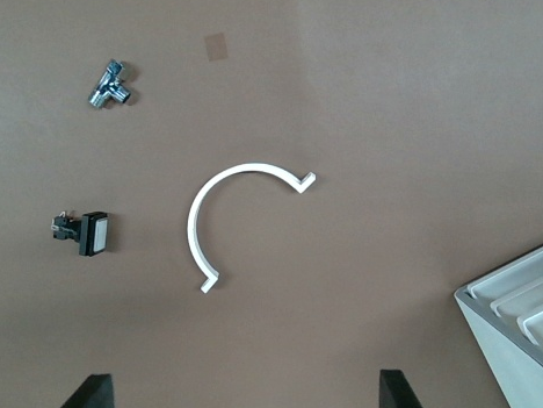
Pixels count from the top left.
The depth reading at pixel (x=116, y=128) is 547 millimeters.
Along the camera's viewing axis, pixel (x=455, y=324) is 588 millimeters out.
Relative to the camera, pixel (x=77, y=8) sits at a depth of 527 millimeters.
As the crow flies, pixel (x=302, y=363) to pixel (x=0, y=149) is 464 millimeters.
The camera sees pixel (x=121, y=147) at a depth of 550 millimeters.
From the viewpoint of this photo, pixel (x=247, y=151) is 553 millimeters away.
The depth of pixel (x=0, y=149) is 548 millimeters.
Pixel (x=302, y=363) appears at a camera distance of 592 millimeters.
